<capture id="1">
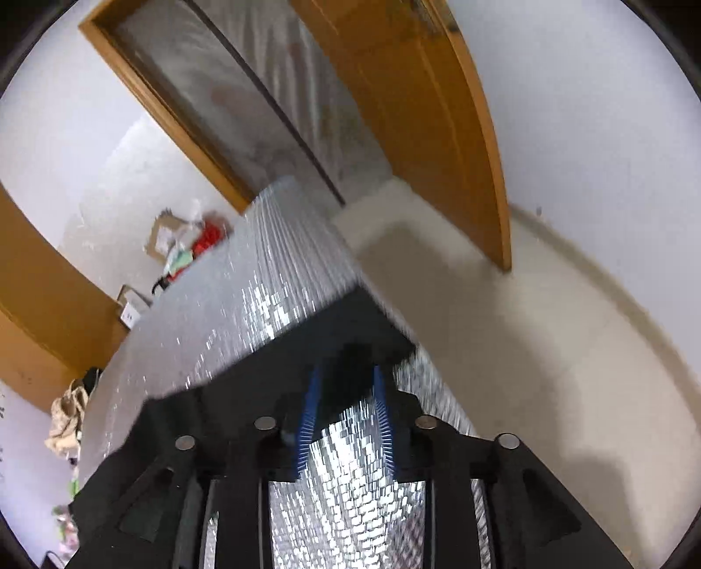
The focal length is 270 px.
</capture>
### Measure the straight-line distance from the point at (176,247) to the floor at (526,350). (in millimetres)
The distance is about 1378 mm.

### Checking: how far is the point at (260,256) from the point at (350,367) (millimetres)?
Straight line: 196 mm.

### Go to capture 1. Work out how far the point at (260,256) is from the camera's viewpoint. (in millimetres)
Looks like 299 mm.

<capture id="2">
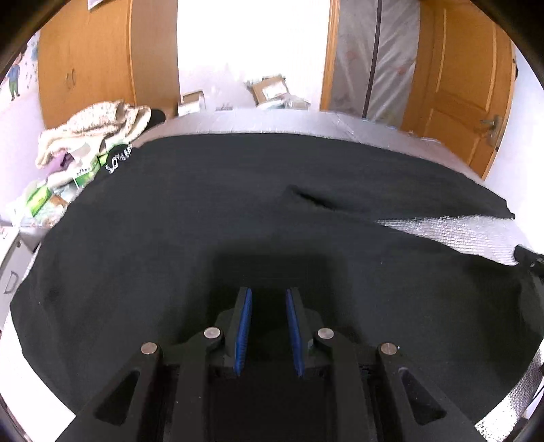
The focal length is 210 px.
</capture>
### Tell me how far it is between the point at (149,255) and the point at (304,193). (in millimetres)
That's roughly 138 mm.

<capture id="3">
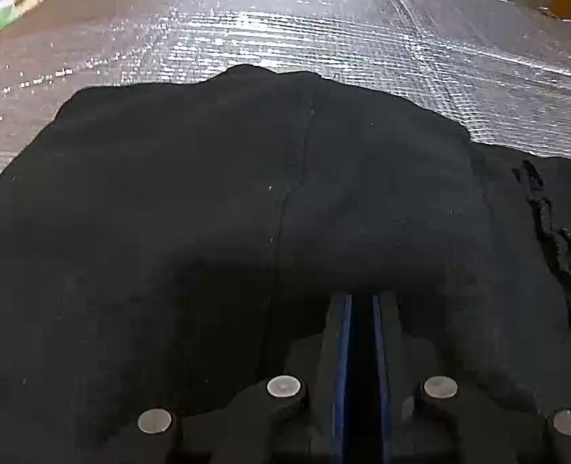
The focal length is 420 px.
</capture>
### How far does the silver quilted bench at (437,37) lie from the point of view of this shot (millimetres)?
About 332 mm from the camera.

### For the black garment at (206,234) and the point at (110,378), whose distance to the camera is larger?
The black garment at (206,234), I'd say.

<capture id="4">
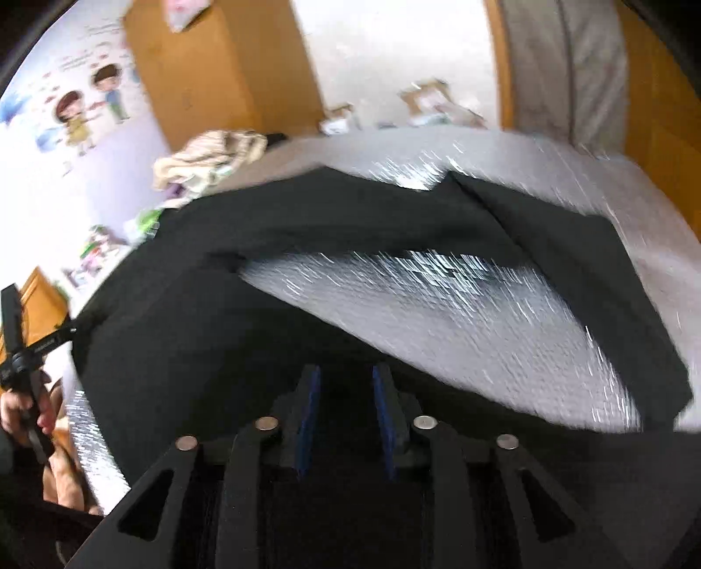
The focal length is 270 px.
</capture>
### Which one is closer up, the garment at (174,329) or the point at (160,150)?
That would be the garment at (174,329).

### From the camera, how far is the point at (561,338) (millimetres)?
Somewhere near 115 mm.

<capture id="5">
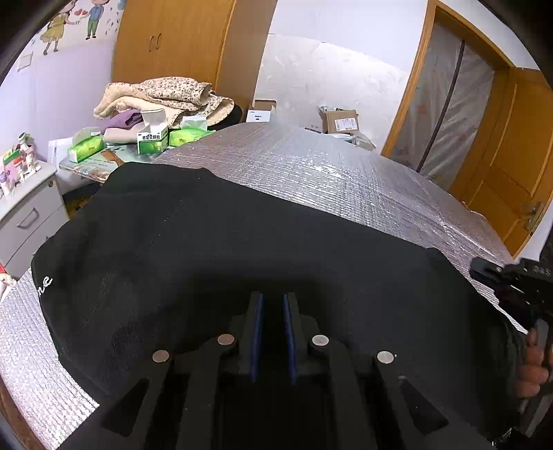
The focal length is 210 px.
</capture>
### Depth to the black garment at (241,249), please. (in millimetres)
It's about 138 mm away.

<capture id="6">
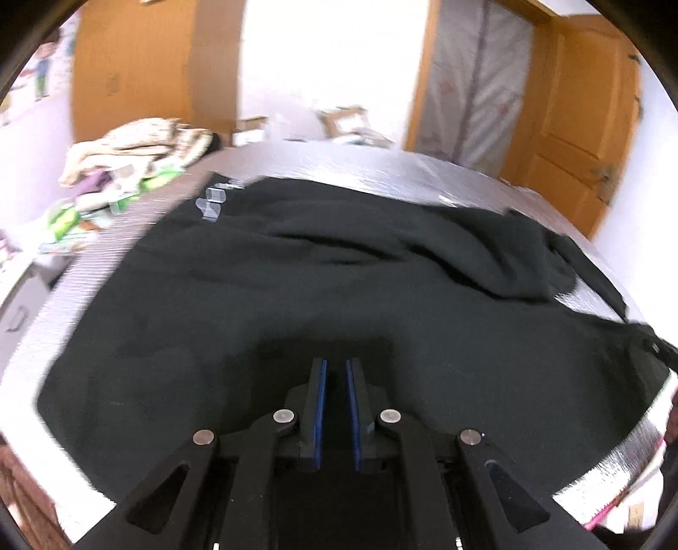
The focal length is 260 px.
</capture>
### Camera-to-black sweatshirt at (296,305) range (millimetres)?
Roughly 167 mm.

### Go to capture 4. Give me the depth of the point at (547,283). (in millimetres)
About 140 mm from the camera.

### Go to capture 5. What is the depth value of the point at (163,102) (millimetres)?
I'd say 527 mm.

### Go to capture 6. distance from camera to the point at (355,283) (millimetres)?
188 mm, roughly.

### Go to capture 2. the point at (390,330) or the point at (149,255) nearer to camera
The point at (390,330) is closer.

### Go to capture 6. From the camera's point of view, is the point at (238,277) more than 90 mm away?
yes

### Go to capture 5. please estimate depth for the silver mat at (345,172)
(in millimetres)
The camera is 335 mm from the silver mat at (345,172).

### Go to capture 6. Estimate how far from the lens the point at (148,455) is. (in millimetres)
Around 88 mm.

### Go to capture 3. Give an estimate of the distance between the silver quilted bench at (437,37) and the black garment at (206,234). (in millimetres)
Best guess: 306 mm.

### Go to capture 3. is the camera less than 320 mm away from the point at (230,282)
yes

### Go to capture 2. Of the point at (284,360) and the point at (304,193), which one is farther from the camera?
Looks like the point at (304,193).

